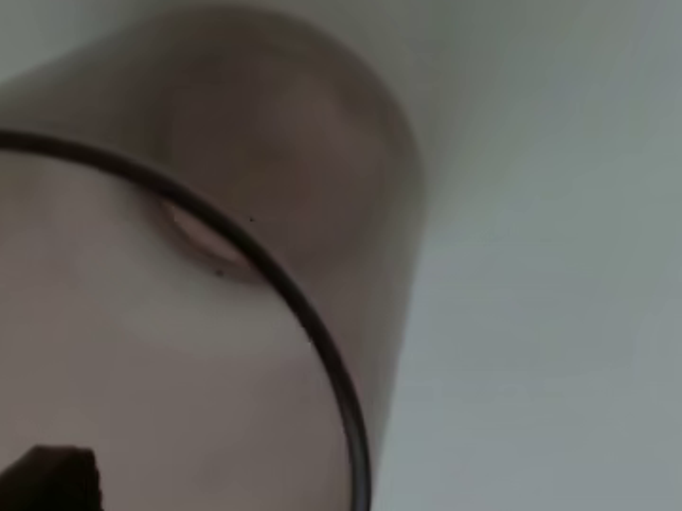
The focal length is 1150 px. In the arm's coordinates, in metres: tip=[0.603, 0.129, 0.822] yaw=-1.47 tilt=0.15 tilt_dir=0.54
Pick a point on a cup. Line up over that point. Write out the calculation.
Cup: pixel (271, 156)
Going straight down, the gripper lands at: (484, 312)
Error right in the picture ≈ -0.032 m
Error up in the picture ≈ 0.023 m
Picture right, in the arm's axes = (cos(yaw), sin(yaw)) = (cos(-1.47), sin(-1.47)) = (0.101, -0.995)
Picture up, in the arm's axes = (-sin(yaw), cos(yaw)) = (0.995, 0.101)
Move = error right × picture right + error up × picture up = -0.032 × (0.101, -0.995) + 0.023 × (0.995, 0.101) = (0.020, 0.034) m
Target = tip + move = (0.603, 0.129) + (0.020, 0.034) = (0.623, 0.163) m
Length of the move = √(0.020² + 0.034²) = 0.039 m
Lined up before the move (within 0.02 m)? 0.039 ≥ 0.02, so no
